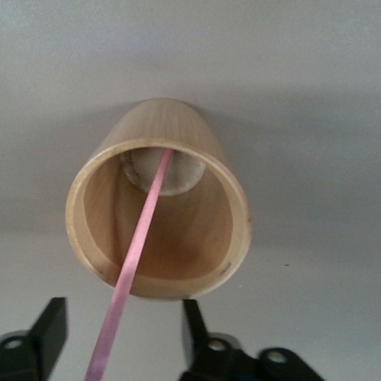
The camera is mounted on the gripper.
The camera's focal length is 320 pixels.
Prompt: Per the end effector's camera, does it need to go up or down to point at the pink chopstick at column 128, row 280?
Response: Up

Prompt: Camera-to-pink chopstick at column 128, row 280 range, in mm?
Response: Around 151 millimetres

